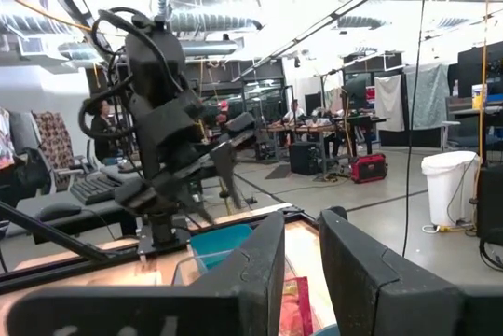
Along the line the hand is pointing, how far ahead of the fingertips does the red packet lie?
Answer:
15.0 cm forward.
Using the camera on my hand, how far up or down is the red packet from where I point?
Answer:
Moving 19.2 cm down aligns it.
